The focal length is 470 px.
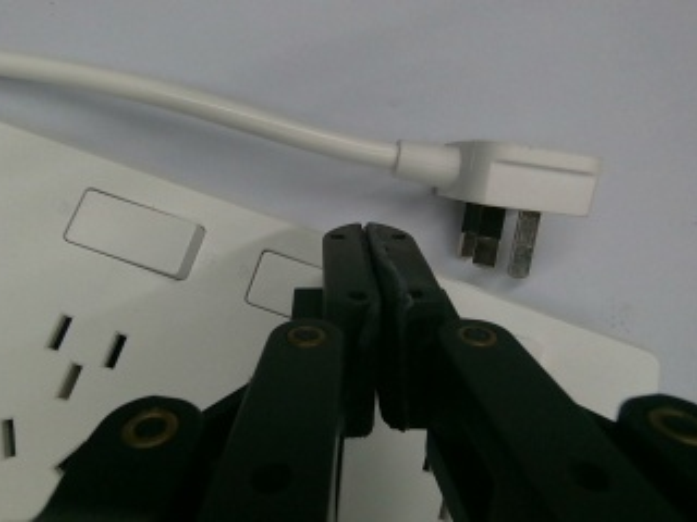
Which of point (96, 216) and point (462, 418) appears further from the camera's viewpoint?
point (96, 216)

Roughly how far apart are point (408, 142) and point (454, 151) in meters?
0.013

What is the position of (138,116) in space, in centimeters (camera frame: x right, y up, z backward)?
(-6.4, 4.4, -14.1)

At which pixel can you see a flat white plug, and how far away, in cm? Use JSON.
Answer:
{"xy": [523, 185], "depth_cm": 12.1}

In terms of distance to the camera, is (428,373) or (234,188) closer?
(428,373)

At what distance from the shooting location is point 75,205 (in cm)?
10.8

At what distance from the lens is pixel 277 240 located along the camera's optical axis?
115 mm

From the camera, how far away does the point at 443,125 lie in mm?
158

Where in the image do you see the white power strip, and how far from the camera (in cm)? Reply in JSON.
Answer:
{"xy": [33, 327], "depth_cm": 10.1}

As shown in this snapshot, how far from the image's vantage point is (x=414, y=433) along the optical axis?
0.363ft

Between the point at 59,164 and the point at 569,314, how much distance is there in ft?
0.487

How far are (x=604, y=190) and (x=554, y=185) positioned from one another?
53mm

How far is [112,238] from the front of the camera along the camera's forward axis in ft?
0.354

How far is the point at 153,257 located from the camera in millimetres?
109

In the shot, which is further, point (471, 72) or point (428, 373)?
point (471, 72)

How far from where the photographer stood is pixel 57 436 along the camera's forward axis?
0.321 feet

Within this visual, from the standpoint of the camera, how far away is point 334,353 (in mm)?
67

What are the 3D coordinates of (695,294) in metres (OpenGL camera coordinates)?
(0.115, -0.011, -0.159)
